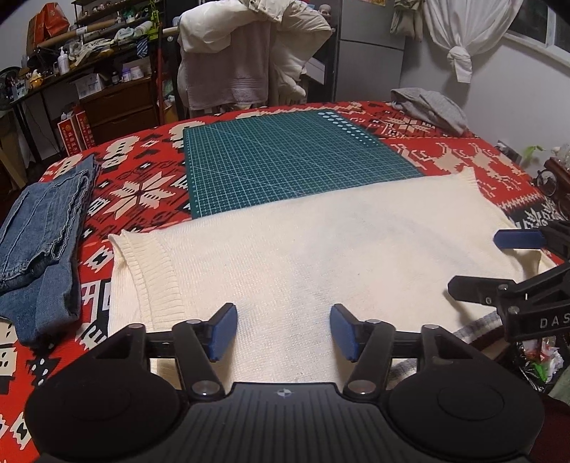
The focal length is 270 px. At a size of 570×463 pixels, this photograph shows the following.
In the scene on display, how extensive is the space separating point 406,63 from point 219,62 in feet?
4.660

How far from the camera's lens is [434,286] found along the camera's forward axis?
0.610ft

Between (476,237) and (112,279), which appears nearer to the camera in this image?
(112,279)

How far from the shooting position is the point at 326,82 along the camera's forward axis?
144.8cm

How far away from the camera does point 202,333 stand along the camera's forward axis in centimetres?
10.2

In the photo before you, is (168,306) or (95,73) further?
(95,73)

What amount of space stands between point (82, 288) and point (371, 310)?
247mm

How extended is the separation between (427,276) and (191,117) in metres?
1.028

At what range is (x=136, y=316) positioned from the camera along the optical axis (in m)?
0.166

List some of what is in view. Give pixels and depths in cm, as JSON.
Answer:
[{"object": "cream knitted sweater", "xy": [303, 256], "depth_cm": 20.3}, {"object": "green cutting mat", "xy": [285, 160], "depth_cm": 33.3}, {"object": "grey garment", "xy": [431, 107], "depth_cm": 45.5}, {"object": "red patterned bedspread", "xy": [143, 185], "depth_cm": 30.1}]

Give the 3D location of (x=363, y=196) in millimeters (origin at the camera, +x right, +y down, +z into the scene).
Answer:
(76, -50, 244)

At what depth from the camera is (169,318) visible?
16.4cm

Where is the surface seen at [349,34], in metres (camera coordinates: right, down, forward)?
(0.383, -1.275, 1.161)

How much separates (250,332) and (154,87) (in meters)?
1.665

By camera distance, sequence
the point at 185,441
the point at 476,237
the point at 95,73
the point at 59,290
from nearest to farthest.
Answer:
the point at 185,441, the point at 59,290, the point at 476,237, the point at 95,73

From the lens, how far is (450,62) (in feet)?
3.179

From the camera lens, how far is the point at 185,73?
2.461 ft

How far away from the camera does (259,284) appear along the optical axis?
187 millimetres
